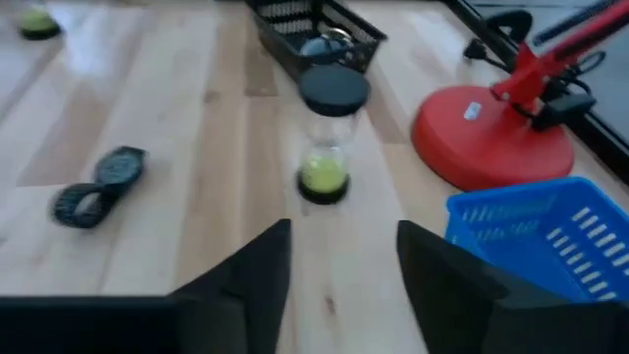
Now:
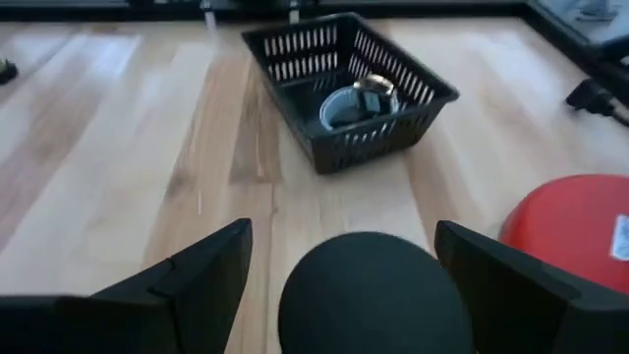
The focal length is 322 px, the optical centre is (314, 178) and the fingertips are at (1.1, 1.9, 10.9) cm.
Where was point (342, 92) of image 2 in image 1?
[316, 40]
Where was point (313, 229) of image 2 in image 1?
[302, 119]
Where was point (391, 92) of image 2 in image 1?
[347, 39]
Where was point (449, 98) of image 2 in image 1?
[382, 39]
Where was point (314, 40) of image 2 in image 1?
[294, 9]
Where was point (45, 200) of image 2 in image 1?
[121, 103]
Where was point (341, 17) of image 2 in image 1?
out of view
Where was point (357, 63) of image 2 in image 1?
[324, 26]
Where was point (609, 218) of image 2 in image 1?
[466, 103]
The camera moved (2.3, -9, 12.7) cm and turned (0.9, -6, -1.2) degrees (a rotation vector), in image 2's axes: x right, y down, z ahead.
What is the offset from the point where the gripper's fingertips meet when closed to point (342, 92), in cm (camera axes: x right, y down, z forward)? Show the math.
Match in image 1: (316, 40)
Lens distortion: small
With the camera's turn undone = (316, 40) rotated by (-0.9, 6, 1.2) degrees = (353, 45)
Parallax in y = 45 - 92 = -47 px
Pixels from centre = 45 - 178 = -133 px
Depth = (focal length * move down - pixels from centre * move ahead) / parallax = (322 * (-9) - (-133) * 12.7) / (-47) = (-2898 - (-1689.1)) / (-47) = -1208.9 / (-47) = 25.7 cm
Right of the camera = (x - centre x) * depth / focal length = (342 - 314) * 25.7 / 322 = 2.2 cm
Down from the camera = (y - centre y) * depth / focal length = (92 - 178) * 25.7 / 322 = -6.9 cm
Offset = (right, down, depth) - fingertips = (2.2, -6.9, 25.7) - (1.1, 1.9, 10.9) = (1.1, -8.8, 14.8) cm
Between the fingers? no
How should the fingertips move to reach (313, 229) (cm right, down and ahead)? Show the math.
Match in image 1: (302, 119)
Lens distortion: small
With the camera's turn undone = (302, 119) rotated by (-0.9, 6, 1.2) degrees = (337, 124)
Parallax in y = 124 - 229 = -105 px
Pixels from centre = 124 - 178 = -54 px
Depth = (focal length * move down - pixels from centre * move ahead) / parallax = (322 * (-9) - (-54) * 12.7) / (-105) = (-2898 - (-685.8)) / (-105) = -2212.2 / (-105) = 21.1 cm
Right of the camera = (x - centre x) * depth / focal length = (313 - 314) * 21.1 / 322 = -0.1 cm
Down from the camera = (y - centre y) * depth / focal length = (229 - 178) * 21.1 / 322 = 3.3 cm
Offset = (right, down, depth) - fingertips = (-0.1, 3.3, 21.1) - (1.1, 1.9, 10.9) = (-1.2, 1.4, 10.2) cm
Between the fingers? no
